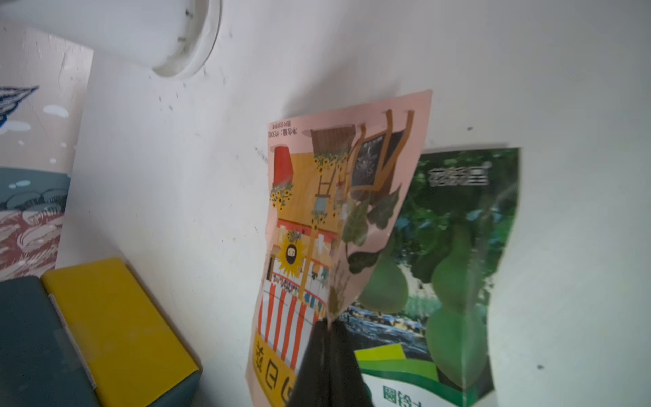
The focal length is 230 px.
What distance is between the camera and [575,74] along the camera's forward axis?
0.351ft

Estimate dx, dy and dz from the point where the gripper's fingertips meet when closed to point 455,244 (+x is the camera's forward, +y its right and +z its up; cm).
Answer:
(3.3, 7.2, 2.9)

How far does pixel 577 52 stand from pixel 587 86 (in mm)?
16

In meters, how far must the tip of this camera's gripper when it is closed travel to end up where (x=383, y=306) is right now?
0.069

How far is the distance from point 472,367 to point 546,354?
3.6cm

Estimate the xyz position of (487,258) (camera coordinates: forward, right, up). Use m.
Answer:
(0.125, 0.088, -0.029)

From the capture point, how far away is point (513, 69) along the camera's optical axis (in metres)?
0.117

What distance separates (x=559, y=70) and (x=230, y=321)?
296mm

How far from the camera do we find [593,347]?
110 millimetres

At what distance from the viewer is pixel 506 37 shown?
0.389 feet

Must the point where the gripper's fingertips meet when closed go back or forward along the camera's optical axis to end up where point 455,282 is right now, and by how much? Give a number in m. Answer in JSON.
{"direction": "forward", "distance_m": 0.034}

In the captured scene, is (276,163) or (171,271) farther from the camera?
(171,271)

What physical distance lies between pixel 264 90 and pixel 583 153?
0.207m

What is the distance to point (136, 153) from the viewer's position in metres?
0.302

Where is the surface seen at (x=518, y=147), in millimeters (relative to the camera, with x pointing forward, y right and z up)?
(118, 99, 26)

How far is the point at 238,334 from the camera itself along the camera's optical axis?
0.226m

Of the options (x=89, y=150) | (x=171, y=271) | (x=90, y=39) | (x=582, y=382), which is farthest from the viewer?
(x=89, y=150)

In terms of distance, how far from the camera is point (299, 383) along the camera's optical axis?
2.48 inches

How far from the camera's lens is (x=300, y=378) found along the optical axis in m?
0.064

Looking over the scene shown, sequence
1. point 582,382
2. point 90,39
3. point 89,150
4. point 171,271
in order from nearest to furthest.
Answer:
point 582,382 → point 90,39 → point 171,271 → point 89,150

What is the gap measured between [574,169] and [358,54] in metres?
0.134

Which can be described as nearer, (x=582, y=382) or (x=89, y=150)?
(x=582, y=382)

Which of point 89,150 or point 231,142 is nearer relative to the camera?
point 231,142

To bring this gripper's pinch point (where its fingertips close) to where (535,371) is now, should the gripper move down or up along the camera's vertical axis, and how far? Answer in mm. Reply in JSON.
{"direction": "down", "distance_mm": 34}

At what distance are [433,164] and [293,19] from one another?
151 mm

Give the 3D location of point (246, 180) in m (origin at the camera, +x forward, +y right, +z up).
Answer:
(0.210, -0.073, 0.018)

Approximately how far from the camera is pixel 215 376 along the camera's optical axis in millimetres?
248
